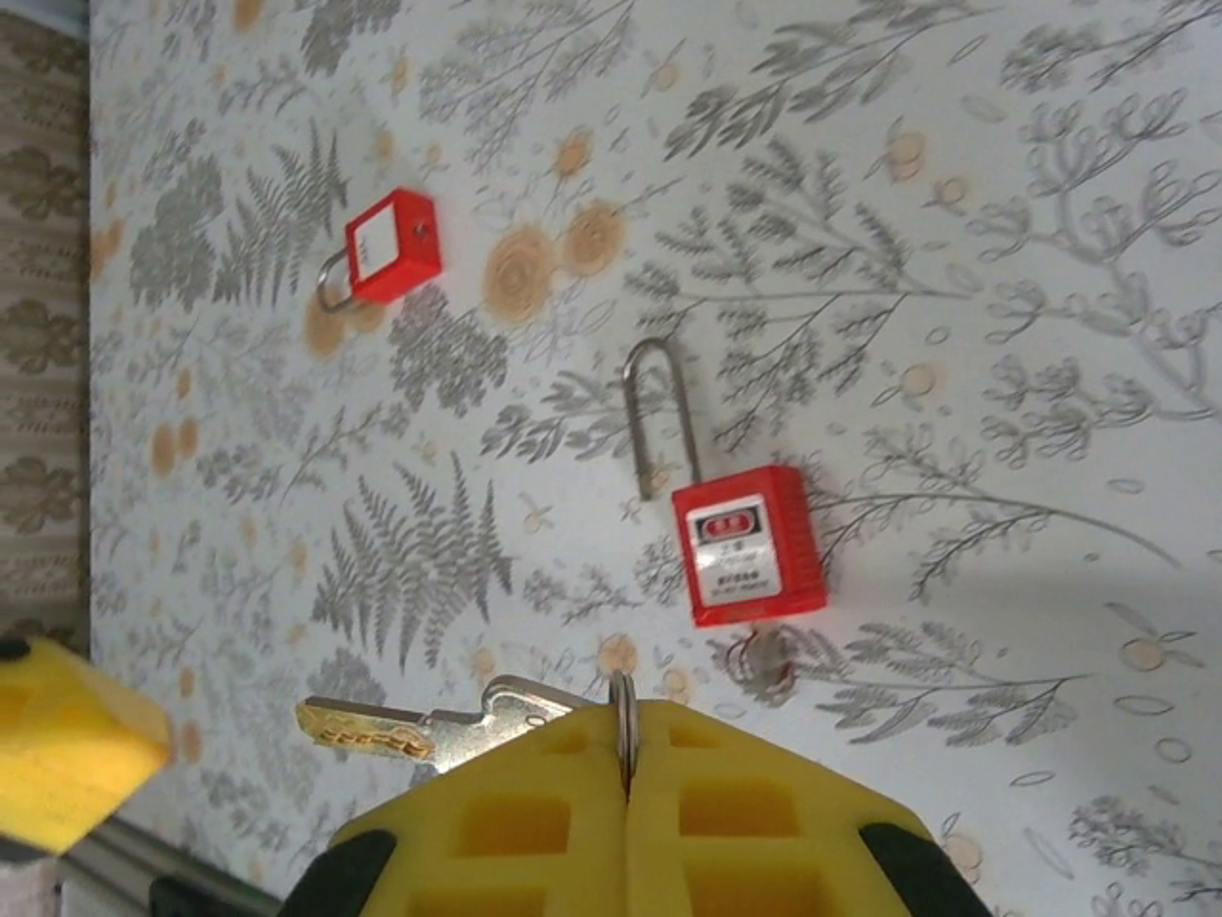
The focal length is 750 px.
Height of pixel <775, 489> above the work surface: 20 millimetres
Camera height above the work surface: 225 millimetres
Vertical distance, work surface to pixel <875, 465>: 0 millimetres
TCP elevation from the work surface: 149 millimetres
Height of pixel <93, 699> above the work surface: 167 millimetres
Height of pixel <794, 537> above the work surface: 17 millimetres
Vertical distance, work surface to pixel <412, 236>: 15 millimetres
